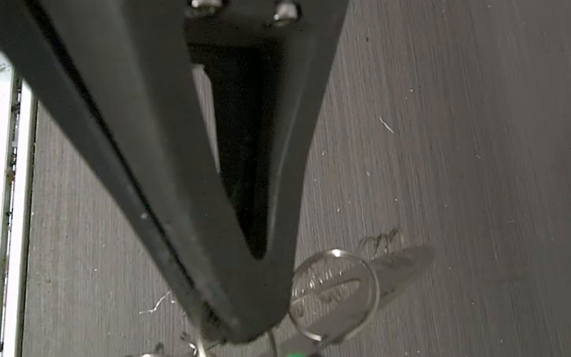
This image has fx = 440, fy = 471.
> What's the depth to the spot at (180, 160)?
7.8 centimeters.
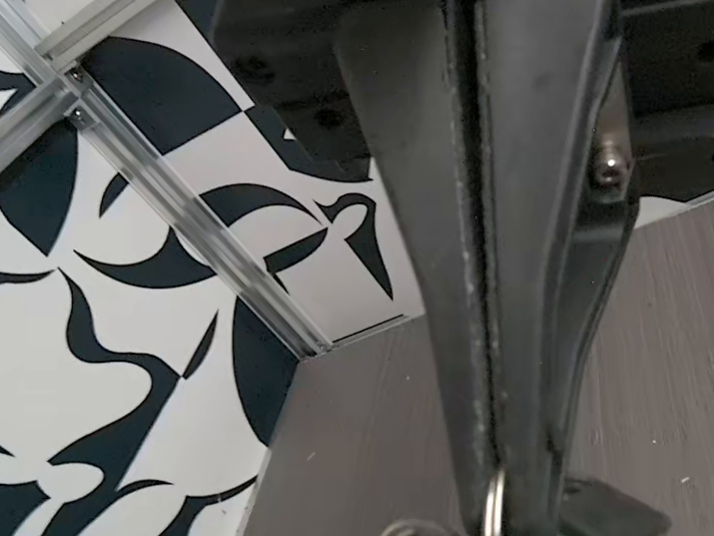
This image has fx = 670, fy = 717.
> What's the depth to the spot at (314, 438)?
80.9 centimeters.
